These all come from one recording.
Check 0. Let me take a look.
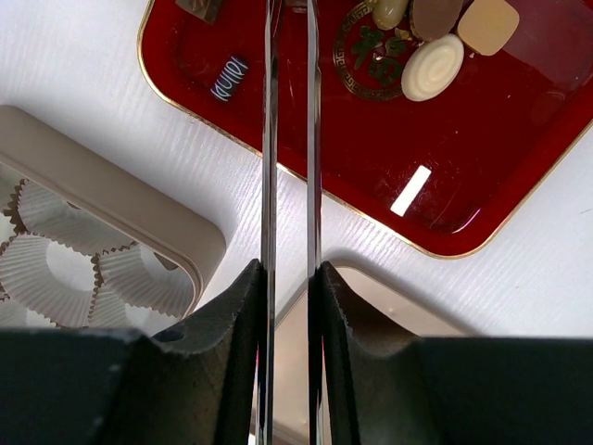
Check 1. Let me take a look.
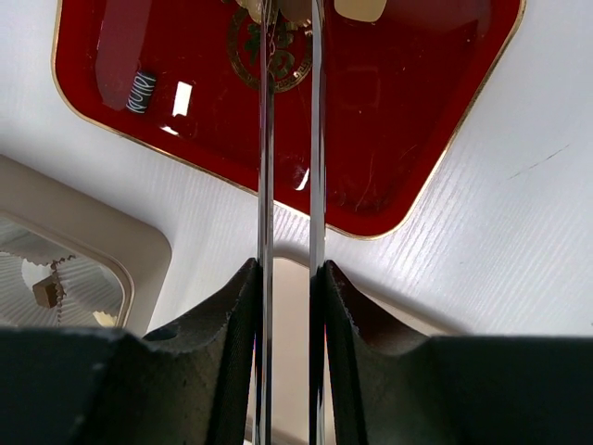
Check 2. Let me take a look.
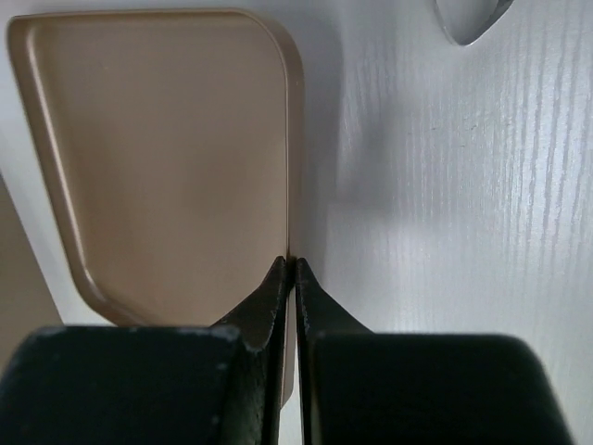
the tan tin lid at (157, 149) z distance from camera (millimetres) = 195
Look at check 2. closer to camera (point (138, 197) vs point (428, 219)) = point (428, 219)
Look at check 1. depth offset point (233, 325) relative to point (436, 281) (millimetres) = -174
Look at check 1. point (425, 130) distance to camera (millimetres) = 221
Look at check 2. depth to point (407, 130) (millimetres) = 150
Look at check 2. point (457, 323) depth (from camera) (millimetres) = 176
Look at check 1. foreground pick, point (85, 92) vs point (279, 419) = point (85, 92)
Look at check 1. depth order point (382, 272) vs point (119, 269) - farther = point (382, 272)
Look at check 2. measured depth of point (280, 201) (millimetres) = 175
